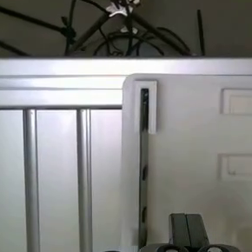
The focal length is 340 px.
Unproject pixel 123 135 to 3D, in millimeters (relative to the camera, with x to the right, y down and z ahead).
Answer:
(-1, 6, 250)

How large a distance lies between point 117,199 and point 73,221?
3.7 centimetres

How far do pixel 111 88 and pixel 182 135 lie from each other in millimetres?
62

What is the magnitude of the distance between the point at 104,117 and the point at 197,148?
7.2cm

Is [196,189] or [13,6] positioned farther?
[13,6]

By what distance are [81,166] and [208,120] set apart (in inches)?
3.93

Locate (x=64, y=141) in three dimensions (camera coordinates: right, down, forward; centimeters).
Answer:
(-4.5, 1.1, 26.1)

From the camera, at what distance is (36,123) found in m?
0.26

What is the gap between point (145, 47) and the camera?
41.29 inches

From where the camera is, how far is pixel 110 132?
258mm

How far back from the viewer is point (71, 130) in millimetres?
260

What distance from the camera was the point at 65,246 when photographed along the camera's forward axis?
0.892ft

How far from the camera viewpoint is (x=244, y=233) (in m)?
0.24

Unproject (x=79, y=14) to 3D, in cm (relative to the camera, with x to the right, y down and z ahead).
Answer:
(-14.6, -35.3, 107.5)

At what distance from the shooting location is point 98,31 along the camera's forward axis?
997 mm

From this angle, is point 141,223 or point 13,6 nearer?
point 141,223

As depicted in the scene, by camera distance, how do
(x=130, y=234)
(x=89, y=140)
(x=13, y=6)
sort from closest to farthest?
(x=130, y=234) → (x=89, y=140) → (x=13, y=6)

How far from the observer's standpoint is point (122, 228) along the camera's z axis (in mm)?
253

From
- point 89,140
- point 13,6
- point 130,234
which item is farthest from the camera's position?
point 13,6

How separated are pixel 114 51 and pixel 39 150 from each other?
2.549ft

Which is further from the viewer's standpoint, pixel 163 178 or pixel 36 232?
pixel 36 232

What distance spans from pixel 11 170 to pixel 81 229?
6.9cm

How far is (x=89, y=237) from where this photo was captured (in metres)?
0.27
